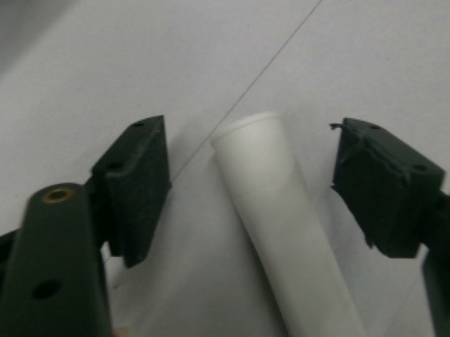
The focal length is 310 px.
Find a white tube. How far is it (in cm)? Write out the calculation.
Pixel: (279, 211)
Edge pixels: (254, 246), (320, 220)
Size in the image = sqrt((320 - 254)^2 + (246 - 220)^2) = 71 px
Actual size: about 2.1 cm
Depth = focal length * actual size / size in the image = 310 * 2.1 / 71 = 9.2 cm
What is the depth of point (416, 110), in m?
0.121
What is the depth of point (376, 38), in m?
0.126
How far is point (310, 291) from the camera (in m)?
0.085
